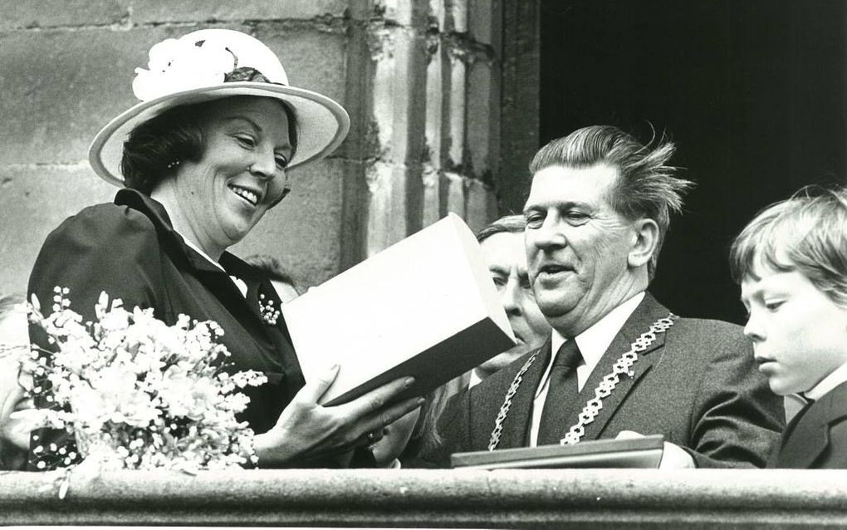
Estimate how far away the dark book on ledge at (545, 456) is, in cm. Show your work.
Edge pixels: (452, 454), (662, 453)
Physical span: about 37.1 cm
Span in the image = sqrt((662 - 452)^2 + (454 - 453)^2) = 210 px
Focal length: about 2870 px
Distance from the camera = focal length * physical span / span in the image = 2870 * 37.1 / 210 = 507.0 cm
